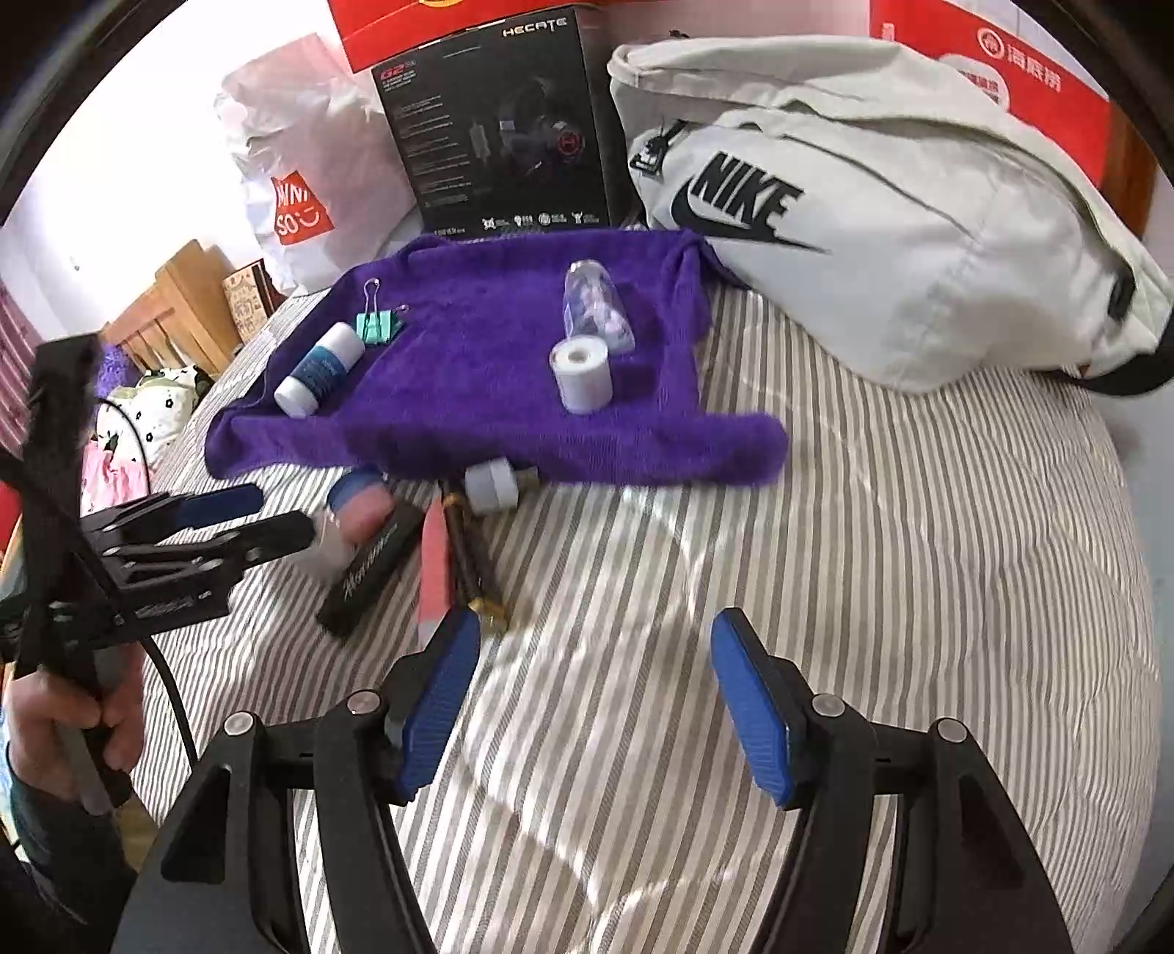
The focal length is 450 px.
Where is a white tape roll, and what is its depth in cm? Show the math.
Pixel: (577, 359)
Edge pixels: (556, 378), (609, 370)
Size in the image = √((609 − 556)² + (378 − 370)²) = 54 px
Actual size ≈ 2.7 cm
Depth = focal length × actual size ÷ size in the image = 450 × 2.7 ÷ 54 = 22.5 cm
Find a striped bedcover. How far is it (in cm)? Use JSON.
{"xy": [939, 555], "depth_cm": 17.0}
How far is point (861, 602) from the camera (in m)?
0.17
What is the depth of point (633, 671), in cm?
16.9
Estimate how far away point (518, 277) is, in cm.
33.2
